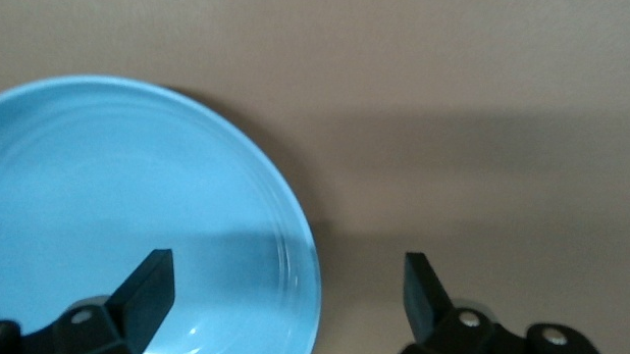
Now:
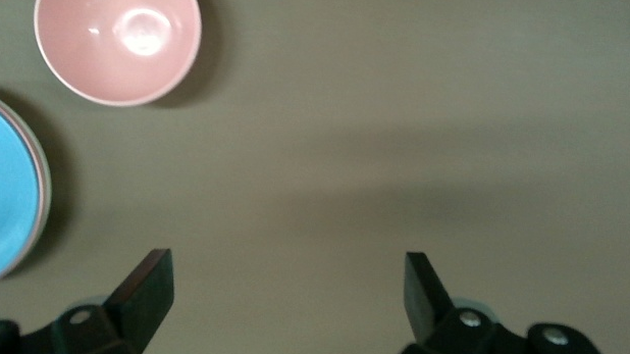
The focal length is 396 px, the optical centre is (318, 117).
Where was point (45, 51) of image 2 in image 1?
out of view
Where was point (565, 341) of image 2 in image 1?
on the gripper
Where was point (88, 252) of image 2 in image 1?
out of view
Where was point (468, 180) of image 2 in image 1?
[347, 72]
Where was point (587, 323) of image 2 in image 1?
out of view
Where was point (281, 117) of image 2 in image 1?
out of view
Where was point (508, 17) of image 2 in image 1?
out of view
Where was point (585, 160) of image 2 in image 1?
[614, 47]
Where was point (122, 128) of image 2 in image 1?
out of view
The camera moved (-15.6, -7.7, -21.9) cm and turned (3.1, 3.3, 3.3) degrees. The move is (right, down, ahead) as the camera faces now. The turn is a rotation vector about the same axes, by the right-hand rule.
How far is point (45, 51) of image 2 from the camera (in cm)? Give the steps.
Same point in image 1: out of view, so can't triangulate
Depth ~ 32.6 cm
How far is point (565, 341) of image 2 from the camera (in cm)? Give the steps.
Same point in image 1: it moves with the camera, so can't triangulate
Depth ~ 9.3 cm
